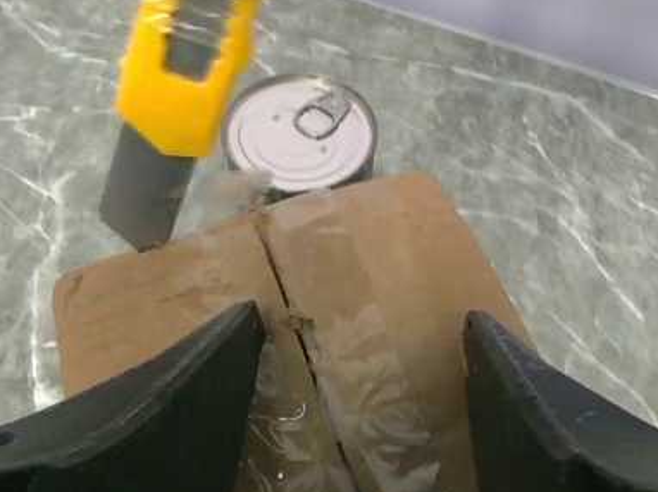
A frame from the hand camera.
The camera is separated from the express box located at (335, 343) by 6.1 inches.
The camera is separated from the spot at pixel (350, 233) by 6.7 inches.
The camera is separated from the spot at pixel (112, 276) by 6.5 inches.
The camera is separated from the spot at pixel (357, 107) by 13.3 inches.
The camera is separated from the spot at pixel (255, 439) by 5.8 inches.
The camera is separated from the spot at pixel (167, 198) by 6.3 inches.
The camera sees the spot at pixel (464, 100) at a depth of 19.0 inches.
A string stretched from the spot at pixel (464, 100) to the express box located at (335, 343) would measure 14.4 inches.
